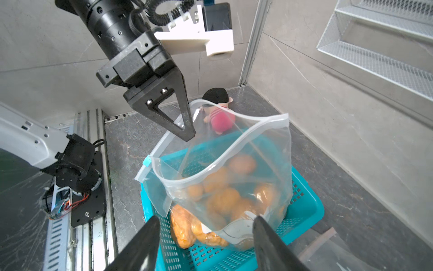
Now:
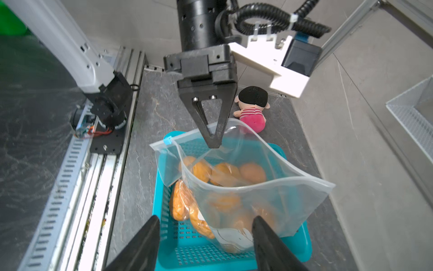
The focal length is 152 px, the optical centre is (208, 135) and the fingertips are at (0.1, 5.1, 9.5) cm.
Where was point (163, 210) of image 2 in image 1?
[167, 244]
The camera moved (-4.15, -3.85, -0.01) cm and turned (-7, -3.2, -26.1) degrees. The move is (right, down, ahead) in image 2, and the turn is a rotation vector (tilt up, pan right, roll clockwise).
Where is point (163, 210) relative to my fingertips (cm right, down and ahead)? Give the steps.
Match in image 1: (167, 244)
Lens distortion: small, but non-square pixels can throw off triangulation
Estimated depth ≈ 30.4 cm
Right of the camera ≈ -9.0 cm
Down from the camera ≈ 13.9 cm
Offset = (right, down, depth) - fingertips = (-9.0, 13.9, 30.4) - (0.1, 5.1, 9.5) = (-9.1, 8.8, 20.9) cm
Would the fingertips close on that exact spot? no
